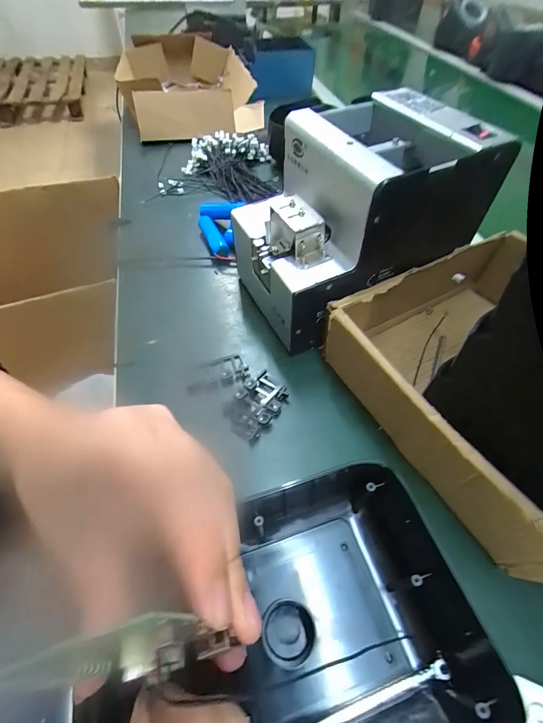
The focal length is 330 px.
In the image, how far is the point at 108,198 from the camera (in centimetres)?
89.8

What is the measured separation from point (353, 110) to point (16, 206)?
3.186 ft

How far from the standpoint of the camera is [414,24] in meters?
1.137

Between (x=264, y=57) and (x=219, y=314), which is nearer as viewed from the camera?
(x=219, y=314)

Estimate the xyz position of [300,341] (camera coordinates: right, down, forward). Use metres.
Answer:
(0.026, -0.017, 0.290)

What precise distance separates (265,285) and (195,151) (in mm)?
344

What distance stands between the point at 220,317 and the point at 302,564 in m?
0.224

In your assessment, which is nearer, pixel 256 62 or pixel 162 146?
pixel 162 146

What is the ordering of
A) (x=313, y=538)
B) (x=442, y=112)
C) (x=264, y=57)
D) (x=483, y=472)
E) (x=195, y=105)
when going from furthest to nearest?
1. (x=264, y=57)
2. (x=195, y=105)
3. (x=442, y=112)
4. (x=313, y=538)
5. (x=483, y=472)

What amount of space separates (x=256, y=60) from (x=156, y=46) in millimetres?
229

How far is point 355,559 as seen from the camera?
8.18 inches

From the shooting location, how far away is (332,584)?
0.199 metres

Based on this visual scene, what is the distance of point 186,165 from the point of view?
51.0cm

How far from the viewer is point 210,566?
0.098m

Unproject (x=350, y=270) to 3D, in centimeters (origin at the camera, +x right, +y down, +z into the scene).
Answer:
(6.0, -6.8, 25.1)

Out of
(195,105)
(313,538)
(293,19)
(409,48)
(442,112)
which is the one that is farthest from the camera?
(293,19)

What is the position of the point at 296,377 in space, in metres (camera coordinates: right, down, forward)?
(0.022, 0.014, 0.292)

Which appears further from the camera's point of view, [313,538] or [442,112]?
[442,112]

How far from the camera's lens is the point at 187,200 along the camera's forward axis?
1.560 feet

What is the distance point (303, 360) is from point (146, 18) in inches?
69.66

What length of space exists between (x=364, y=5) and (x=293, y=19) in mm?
800

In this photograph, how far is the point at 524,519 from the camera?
0.168 metres

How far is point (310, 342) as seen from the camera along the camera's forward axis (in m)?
0.298
